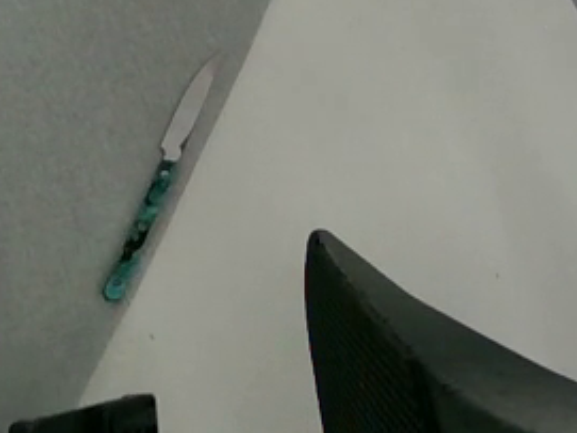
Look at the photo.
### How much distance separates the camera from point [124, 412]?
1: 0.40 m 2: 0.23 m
1: 0.40 m

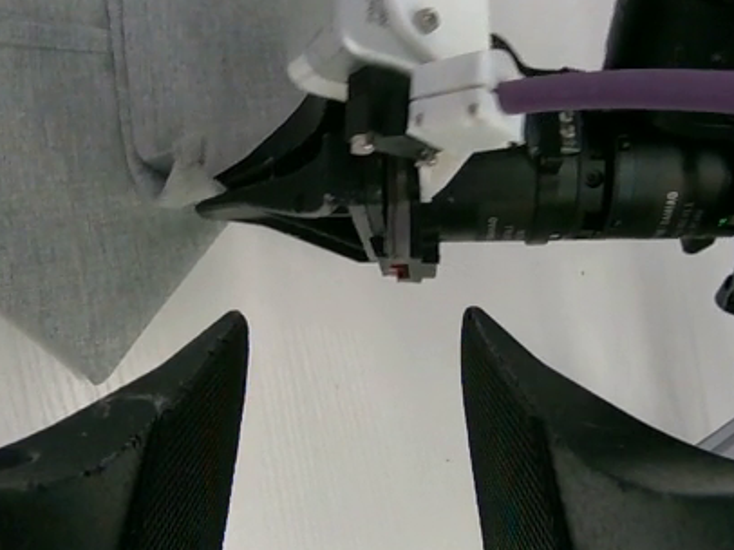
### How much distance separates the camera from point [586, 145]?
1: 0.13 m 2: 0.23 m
2: 0.23 m

